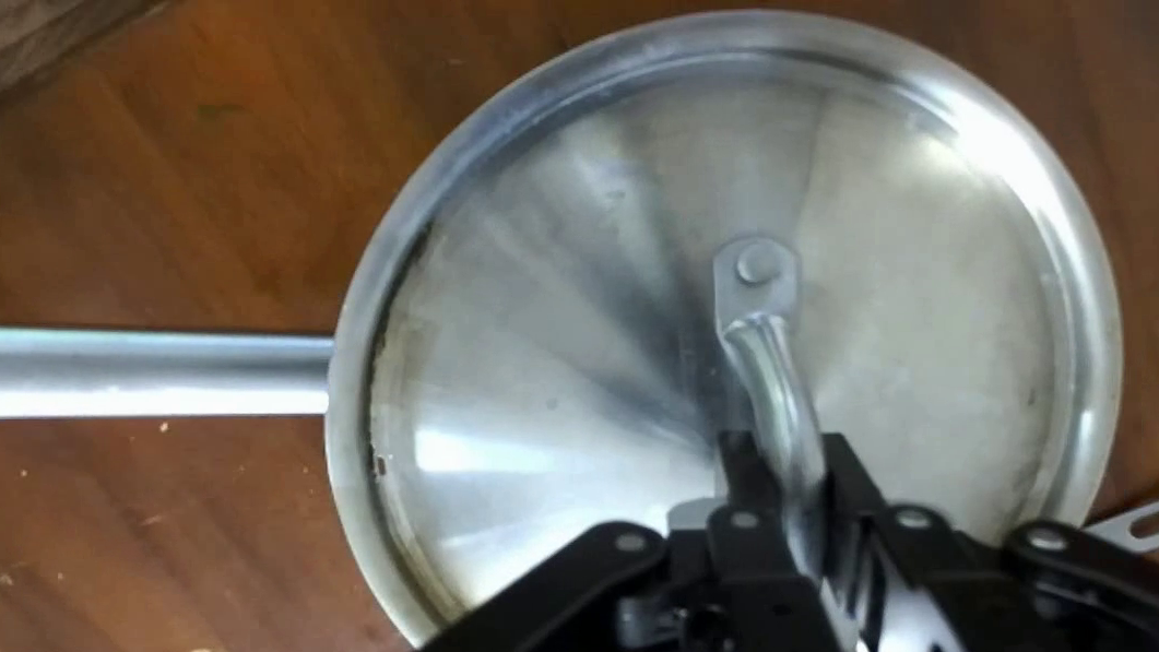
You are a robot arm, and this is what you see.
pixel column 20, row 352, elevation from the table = 10.1 cm
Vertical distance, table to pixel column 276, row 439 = 0.0 cm
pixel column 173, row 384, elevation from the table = 9.4 cm
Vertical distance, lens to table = 31.4 cm
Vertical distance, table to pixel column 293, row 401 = 8.9 cm
